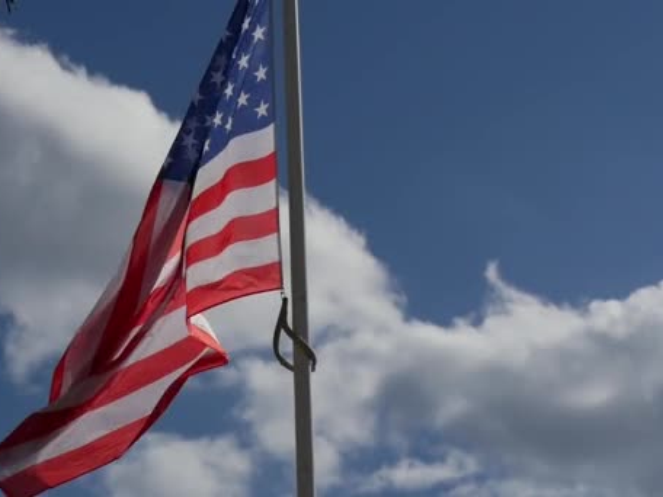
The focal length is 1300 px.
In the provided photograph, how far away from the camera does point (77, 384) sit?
35.9 feet

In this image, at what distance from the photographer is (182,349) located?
1069 cm

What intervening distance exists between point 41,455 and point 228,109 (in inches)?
131

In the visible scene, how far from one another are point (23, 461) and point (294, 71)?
13.3ft

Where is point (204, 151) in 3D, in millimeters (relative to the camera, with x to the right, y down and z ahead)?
(-1082, -822, 11043)

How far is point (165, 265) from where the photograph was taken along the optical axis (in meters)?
11.0

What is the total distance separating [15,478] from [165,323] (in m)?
1.84

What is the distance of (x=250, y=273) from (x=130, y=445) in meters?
1.84

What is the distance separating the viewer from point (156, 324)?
10831mm

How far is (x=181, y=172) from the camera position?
11.1m

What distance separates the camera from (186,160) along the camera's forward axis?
11.1m

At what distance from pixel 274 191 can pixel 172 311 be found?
4.33ft

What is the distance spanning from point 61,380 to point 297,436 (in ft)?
8.05

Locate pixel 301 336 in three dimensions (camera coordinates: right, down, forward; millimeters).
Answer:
(-229, 676, 9991)

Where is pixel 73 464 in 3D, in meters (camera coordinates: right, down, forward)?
(-2.16, 1.80, 10.84)

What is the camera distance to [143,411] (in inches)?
423

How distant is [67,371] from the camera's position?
36.1ft

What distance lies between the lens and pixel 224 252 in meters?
10.5
